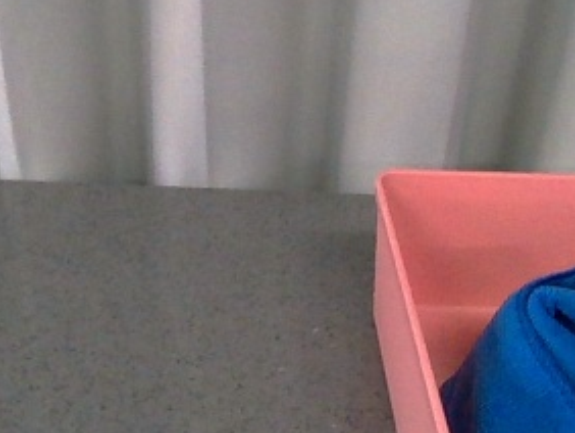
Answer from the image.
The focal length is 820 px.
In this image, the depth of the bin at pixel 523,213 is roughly 55.4 centimetres.
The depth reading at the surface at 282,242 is 64.1 centimetres.
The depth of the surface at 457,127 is 70.4 centimetres.
